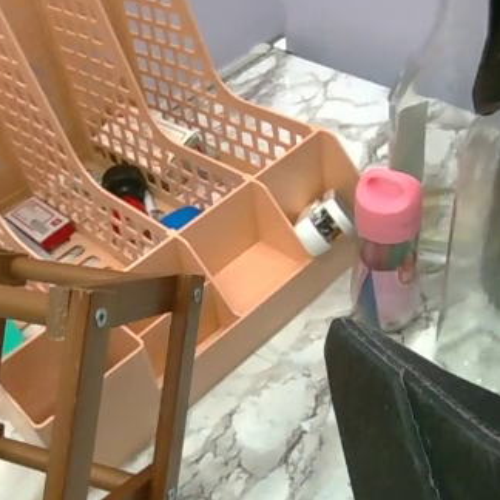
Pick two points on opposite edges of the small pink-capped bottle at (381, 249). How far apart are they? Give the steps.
Physical span: about 3.5 cm
Opposite edges: (362, 249), (416, 250)
Span in the image = sqrt((416 - 362)^2 + (250 - 249)^2) = 54 px
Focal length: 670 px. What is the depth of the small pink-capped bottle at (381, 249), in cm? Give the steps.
Distance = focal length * physical span / span in the image = 670 * 3.5 / 54 = 43.4 cm
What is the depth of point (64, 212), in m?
0.647
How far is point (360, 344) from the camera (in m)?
0.127
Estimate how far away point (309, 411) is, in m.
0.460
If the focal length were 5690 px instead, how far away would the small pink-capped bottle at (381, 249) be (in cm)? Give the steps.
Distance = focal length * physical span / span in the image = 5690 * 3.5 / 54 = 368.8 cm
